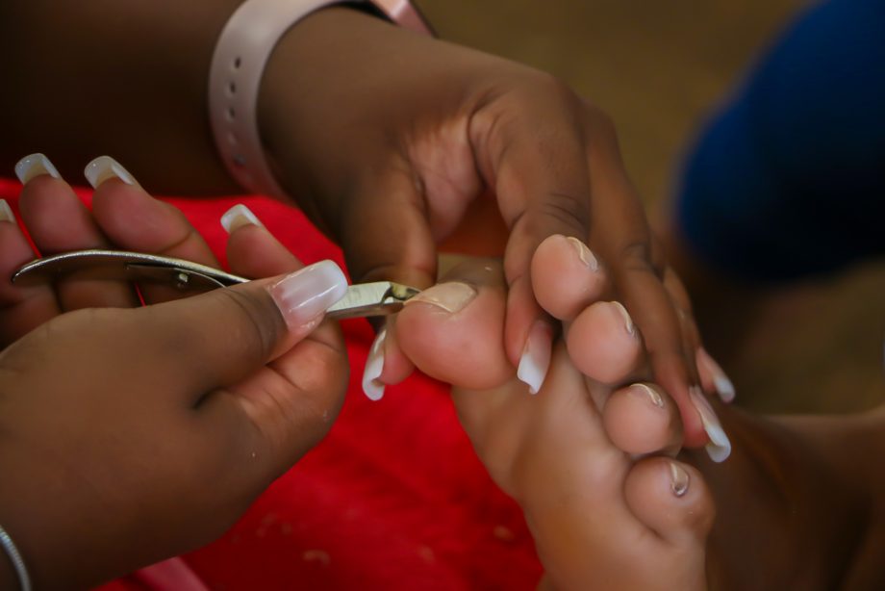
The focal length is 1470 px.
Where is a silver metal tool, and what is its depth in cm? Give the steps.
Location: (197, 279)
Edge pixels: (21, 268), (417, 294)
Size in pixels = sqrt((417 - 21)**2 + (294 - 268)**2) = 397 px
Actual size ~ 10.0 cm
Distance from the camera = focal length * actual size / size in pixels = 1470 * 10.0 / 397 = 37.0 cm
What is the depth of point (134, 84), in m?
0.493
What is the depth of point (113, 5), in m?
0.484
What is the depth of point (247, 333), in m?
0.334
